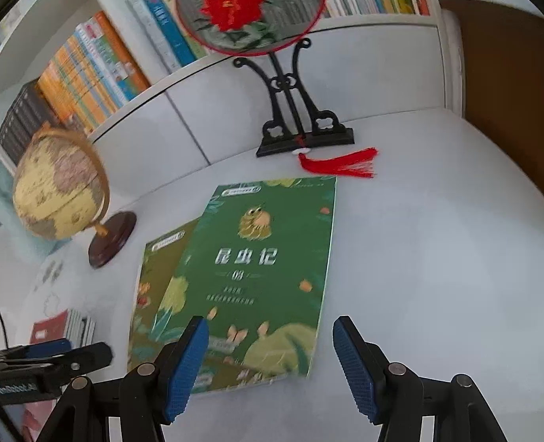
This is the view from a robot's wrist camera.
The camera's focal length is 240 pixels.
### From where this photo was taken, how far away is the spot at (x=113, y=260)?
36.1 cm

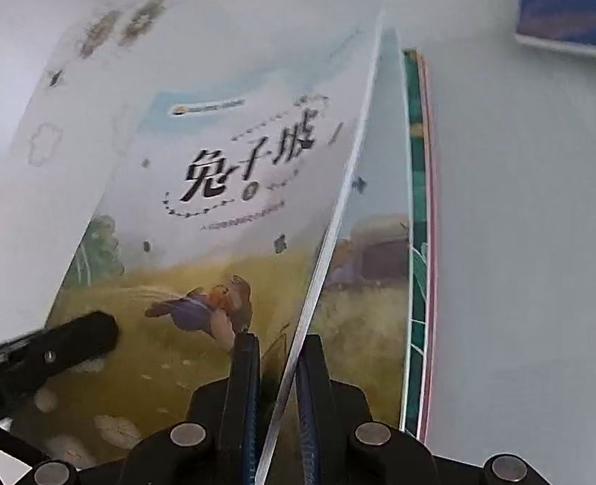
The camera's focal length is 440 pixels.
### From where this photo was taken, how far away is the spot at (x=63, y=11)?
138.8 cm

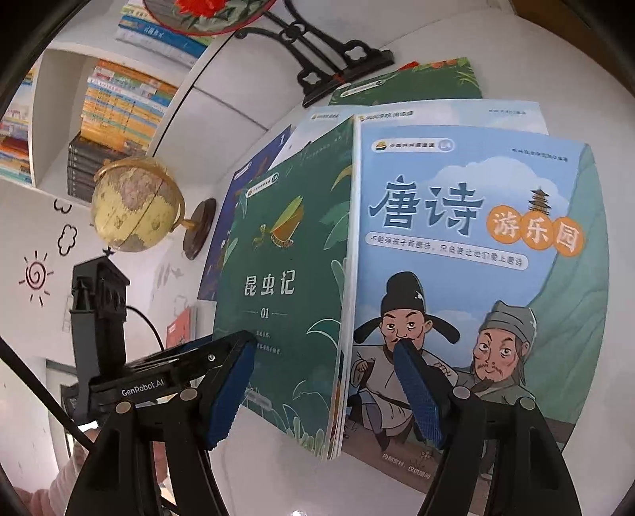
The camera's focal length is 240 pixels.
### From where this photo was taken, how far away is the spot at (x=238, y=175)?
36.1 cm

